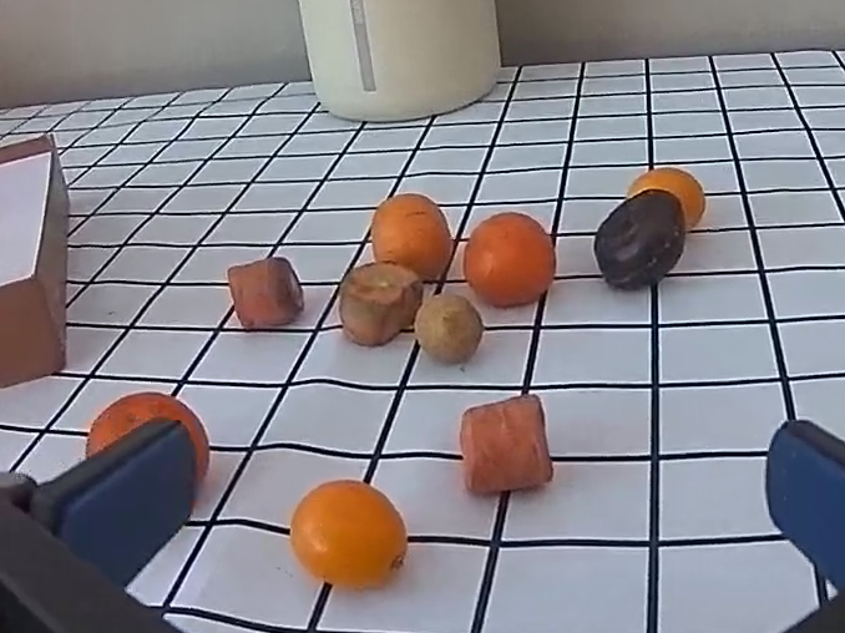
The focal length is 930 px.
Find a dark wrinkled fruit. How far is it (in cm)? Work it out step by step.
Location: (637, 243)
Endpoints: (596, 261), (683, 221)
Apparent span = sqrt((683 - 596)^2 + (261 - 221)^2) = 96 px
True span: about 4.0 cm
Distance from the camera = focal length * true span / apparent span = 930 * 4.0 / 96 = 38.8 cm
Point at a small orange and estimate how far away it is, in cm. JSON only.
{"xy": [347, 530], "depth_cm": 24.5}
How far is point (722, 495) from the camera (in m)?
0.272
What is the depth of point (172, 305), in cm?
41.8
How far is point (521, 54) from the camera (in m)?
0.721
